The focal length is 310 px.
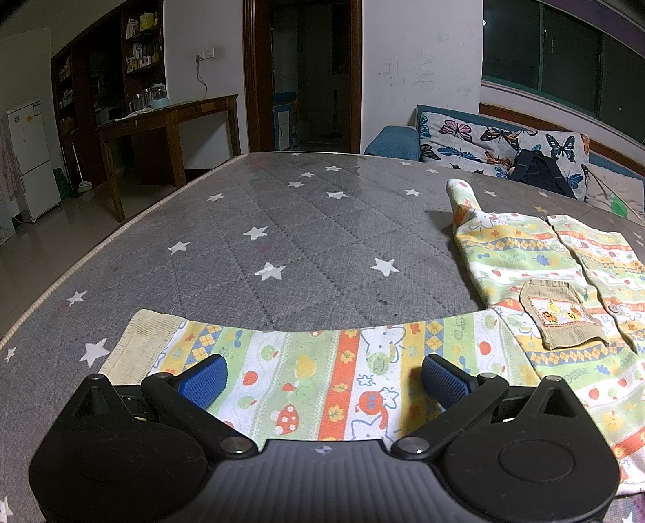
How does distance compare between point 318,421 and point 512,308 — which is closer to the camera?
point 318,421

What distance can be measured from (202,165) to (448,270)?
2.740m

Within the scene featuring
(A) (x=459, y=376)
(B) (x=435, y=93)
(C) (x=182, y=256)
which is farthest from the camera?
(B) (x=435, y=93)

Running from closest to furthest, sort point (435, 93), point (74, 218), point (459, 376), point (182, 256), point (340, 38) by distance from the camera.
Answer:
point (459, 376), point (182, 256), point (435, 93), point (74, 218), point (340, 38)

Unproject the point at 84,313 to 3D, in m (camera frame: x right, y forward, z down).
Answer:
(-0.198, 0.191, 0.038)

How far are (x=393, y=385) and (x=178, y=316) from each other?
0.145 metres

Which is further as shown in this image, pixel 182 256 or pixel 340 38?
pixel 340 38

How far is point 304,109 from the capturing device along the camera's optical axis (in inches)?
145.41

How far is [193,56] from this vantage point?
1.998 meters

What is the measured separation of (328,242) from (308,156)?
1.138ft

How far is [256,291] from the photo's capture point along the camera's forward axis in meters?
0.213

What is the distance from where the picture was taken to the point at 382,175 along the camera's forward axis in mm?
451

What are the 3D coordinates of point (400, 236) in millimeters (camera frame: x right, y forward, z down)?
(74, 283, -25)

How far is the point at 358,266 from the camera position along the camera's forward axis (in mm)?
239

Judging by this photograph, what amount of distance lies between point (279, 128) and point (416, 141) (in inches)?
79.26

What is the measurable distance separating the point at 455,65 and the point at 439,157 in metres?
0.743

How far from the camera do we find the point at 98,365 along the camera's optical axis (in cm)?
14.9

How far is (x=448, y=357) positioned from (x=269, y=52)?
2727 millimetres

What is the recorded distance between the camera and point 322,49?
3441mm

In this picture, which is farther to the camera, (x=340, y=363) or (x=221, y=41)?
(x=221, y=41)

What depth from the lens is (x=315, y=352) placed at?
16.1 cm

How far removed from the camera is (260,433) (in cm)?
12.0

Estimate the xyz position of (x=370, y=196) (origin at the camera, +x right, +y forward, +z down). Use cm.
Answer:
(6.0, 37.4, -8.3)
